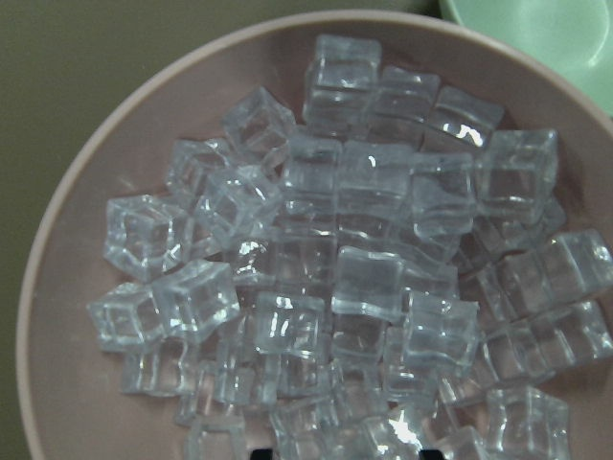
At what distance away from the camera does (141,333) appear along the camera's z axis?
162mm

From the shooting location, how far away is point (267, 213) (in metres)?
0.17

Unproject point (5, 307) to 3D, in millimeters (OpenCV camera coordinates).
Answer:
(-162, 42, 237)

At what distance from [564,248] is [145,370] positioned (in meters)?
0.16

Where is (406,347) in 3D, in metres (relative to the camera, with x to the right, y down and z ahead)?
(0.037, 0.045, 0.166)

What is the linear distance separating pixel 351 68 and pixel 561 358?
12.2cm

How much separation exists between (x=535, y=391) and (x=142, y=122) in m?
0.17

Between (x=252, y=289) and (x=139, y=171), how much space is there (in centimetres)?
6.0

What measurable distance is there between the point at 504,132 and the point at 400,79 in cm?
3.8

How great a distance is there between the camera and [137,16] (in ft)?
0.79

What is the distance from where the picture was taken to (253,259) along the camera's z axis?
0.17 metres

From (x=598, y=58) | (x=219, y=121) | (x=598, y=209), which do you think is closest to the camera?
(x=598, y=209)

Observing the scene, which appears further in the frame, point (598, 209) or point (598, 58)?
point (598, 58)

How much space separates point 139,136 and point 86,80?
0.406 feet

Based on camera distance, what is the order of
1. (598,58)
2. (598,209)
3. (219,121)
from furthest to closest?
(598,58), (219,121), (598,209)

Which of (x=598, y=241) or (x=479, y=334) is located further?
(x=479, y=334)

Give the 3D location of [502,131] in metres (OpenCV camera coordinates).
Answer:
(0.064, -0.032, 0.145)

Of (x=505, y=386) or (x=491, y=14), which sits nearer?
(x=505, y=386)

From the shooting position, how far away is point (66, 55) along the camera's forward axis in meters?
0.24

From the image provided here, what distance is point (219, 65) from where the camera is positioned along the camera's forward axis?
5.58 inches

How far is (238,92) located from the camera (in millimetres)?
155

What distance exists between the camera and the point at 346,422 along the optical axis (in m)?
0.17

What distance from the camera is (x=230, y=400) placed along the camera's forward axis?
0.18m
